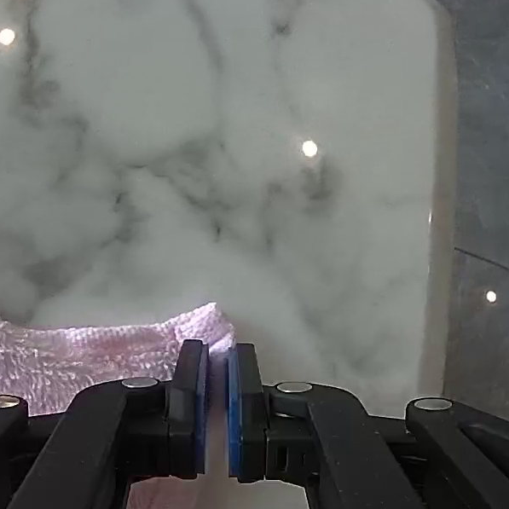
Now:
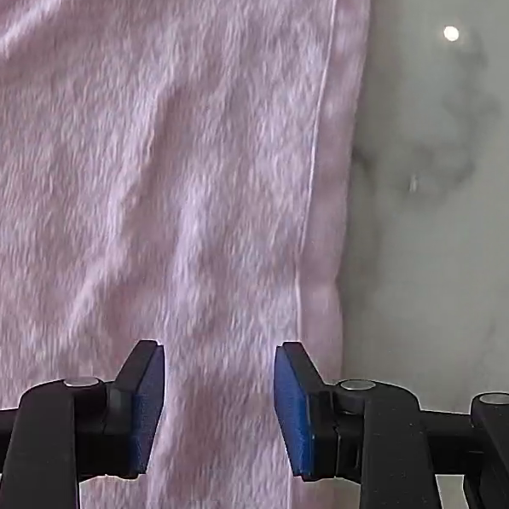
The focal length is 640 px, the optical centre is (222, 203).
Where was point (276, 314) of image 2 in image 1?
out of view
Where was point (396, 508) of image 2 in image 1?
on the gripper
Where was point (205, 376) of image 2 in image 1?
out of view
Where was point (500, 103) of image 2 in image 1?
out of view
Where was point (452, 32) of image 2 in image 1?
out of view
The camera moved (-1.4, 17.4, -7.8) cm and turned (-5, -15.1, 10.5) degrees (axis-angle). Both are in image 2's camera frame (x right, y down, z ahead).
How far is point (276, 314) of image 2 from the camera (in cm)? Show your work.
In image 1: out of view, so can't triangulate
Depth ≈ 19.8 cm
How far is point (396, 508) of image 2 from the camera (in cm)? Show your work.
In image 1: it moves with the camera, so can't triangulate
Depth ≈ 6.2 cm
